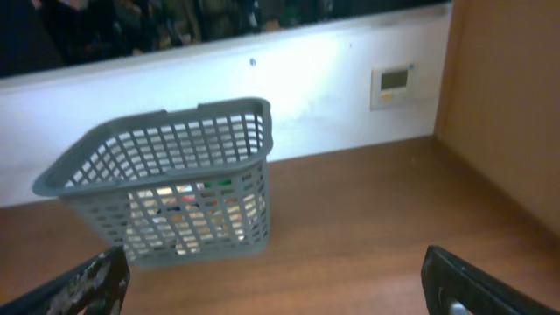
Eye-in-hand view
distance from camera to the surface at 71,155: 569 mm
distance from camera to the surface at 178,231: 561 mm
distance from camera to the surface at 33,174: 909 mm
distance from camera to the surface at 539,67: 573 mm
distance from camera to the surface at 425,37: 796 mm
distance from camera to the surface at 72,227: 811 mm
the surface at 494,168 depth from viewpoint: 729 mm
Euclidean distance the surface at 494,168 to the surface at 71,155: 994 mm
